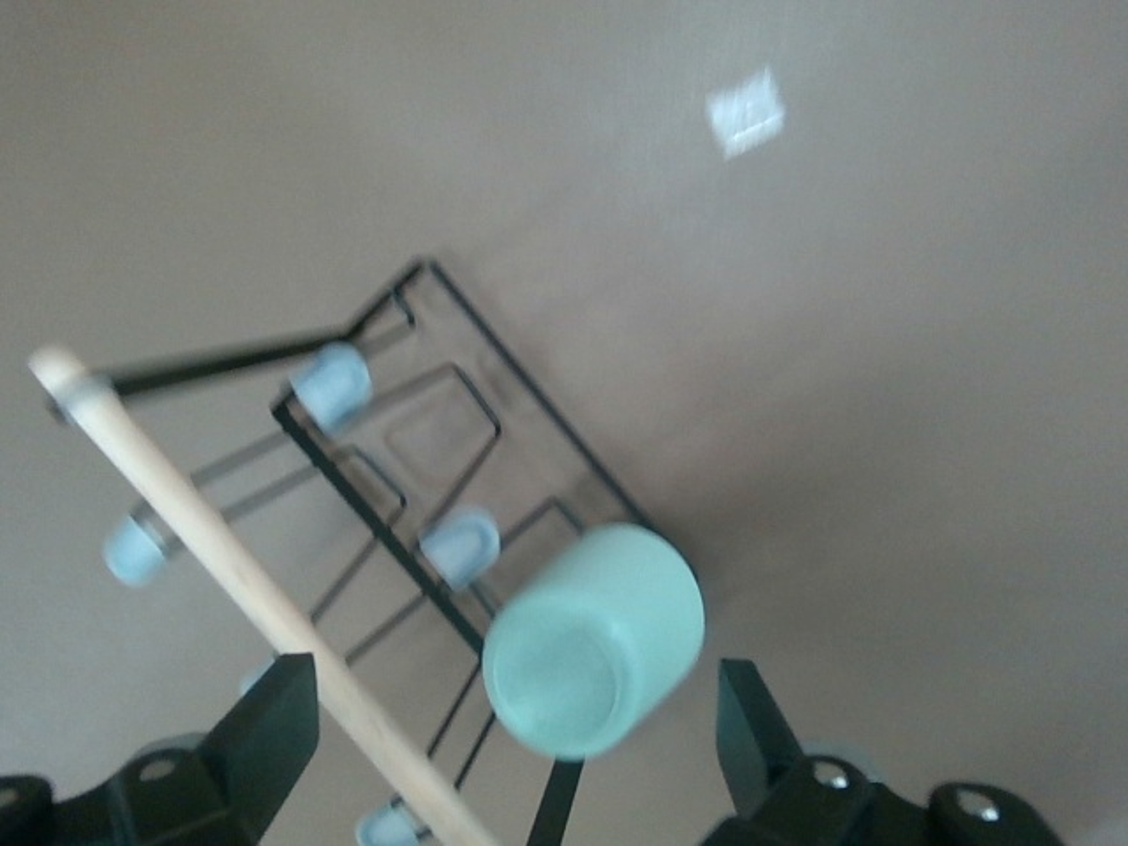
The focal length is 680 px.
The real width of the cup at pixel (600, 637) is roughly 6.5cm.
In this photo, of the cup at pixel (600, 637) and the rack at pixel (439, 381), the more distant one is the rack.
